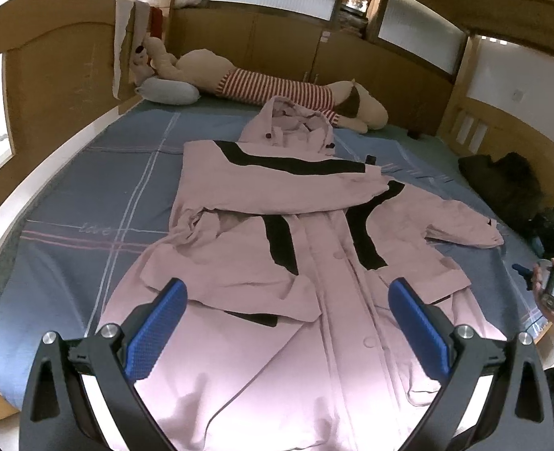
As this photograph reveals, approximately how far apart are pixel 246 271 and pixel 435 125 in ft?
5.928

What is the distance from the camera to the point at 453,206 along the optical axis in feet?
1.946

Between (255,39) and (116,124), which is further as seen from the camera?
(255,39)

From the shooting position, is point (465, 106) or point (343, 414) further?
point (465, 106)

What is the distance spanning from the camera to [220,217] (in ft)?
1.205

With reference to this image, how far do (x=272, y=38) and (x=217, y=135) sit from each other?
2.611ft

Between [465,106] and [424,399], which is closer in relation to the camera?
[424,399]

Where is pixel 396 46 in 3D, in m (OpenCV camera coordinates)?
(0.721, -1.071, 1.080)

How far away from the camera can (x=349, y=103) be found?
97.9cm

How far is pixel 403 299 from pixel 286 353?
16.9cm

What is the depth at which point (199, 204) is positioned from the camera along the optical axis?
1.159ft

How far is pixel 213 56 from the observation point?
0.878m

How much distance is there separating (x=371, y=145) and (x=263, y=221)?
66.2 centimetres

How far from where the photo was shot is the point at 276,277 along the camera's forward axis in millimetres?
289

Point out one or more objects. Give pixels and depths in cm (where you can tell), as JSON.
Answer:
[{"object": "dark garment", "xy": [503, 178]}, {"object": "large pink hooded coat", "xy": [287, 275], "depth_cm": 30.2}, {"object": "striped shirt", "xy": [279, 86], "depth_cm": 96.1}, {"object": "blue bed sheet", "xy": [86, 202], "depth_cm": 37.3}, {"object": "grey cushion", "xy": [168, 90], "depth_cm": 79.4}]

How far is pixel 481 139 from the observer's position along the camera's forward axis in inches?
42.22

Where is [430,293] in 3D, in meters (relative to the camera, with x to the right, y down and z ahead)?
(0.214, 0.099, 0.290)

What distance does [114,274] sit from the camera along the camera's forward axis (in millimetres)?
289
